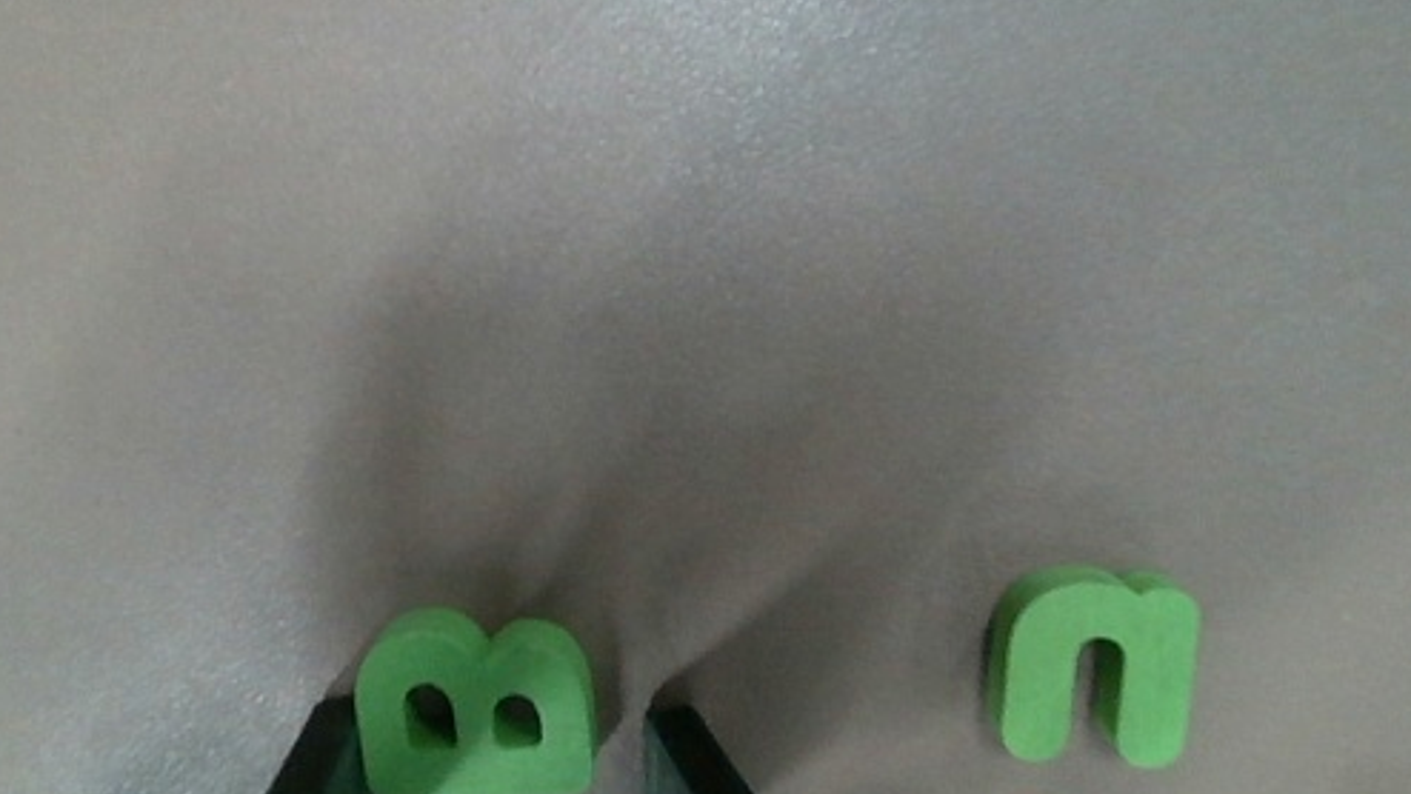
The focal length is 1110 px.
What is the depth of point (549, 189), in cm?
14.1
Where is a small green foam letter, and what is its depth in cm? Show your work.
Location: (1141, 624)
Opposite edges: (989, 659), (1194, 671)
Apparent size = √((1194 − 989)² + (671 − 659)²) = 205 px
Physical size ≈ 2.5 cm
Distance from the camera = focal length × physical size / apparent size = 1110 × 2.5 / 205 = 13.5 cm
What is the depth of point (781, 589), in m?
0.15
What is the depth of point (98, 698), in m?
0.16
